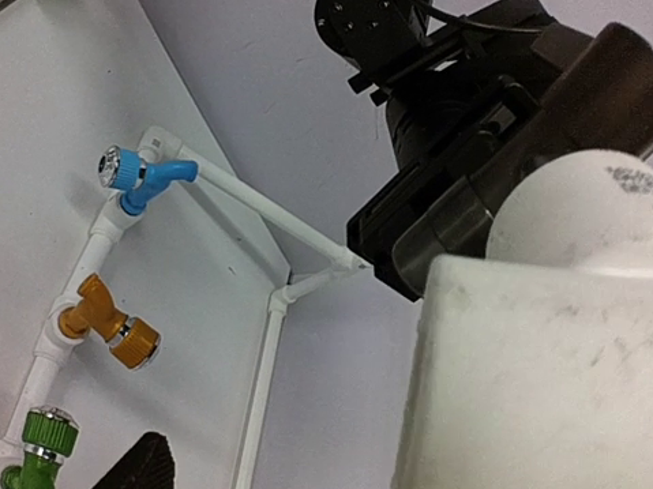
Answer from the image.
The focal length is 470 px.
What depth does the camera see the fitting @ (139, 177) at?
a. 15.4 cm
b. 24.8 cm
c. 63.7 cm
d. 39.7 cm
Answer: d.
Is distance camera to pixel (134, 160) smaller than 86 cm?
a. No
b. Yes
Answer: b.
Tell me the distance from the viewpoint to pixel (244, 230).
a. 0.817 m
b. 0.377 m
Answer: a.
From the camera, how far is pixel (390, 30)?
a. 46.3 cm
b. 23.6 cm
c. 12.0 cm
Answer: b.
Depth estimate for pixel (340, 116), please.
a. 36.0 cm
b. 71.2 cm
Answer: b.
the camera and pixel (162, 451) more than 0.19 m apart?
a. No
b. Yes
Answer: a.
